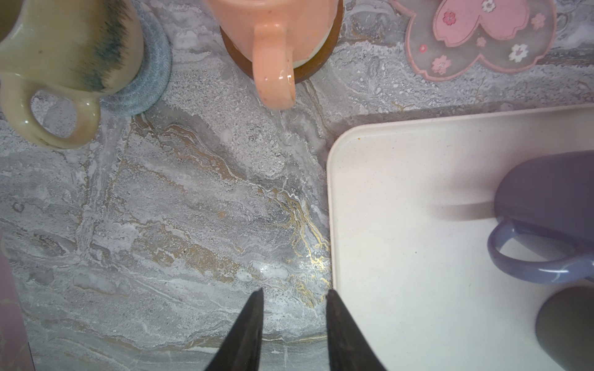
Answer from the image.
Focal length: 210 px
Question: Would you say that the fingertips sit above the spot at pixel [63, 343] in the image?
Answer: Yes.

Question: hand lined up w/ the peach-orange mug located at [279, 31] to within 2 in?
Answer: No.

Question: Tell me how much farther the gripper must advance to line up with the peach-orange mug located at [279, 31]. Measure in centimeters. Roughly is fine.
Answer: Approximately 7 cm.

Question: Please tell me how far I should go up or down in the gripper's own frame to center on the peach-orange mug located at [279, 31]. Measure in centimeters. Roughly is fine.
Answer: 10 cm up.

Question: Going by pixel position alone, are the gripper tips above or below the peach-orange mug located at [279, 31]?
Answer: Below.

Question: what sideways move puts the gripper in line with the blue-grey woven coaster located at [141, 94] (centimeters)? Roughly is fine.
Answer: 15 cm to the left.

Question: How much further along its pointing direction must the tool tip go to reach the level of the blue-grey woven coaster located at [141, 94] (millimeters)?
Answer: Approximately 158 mm.

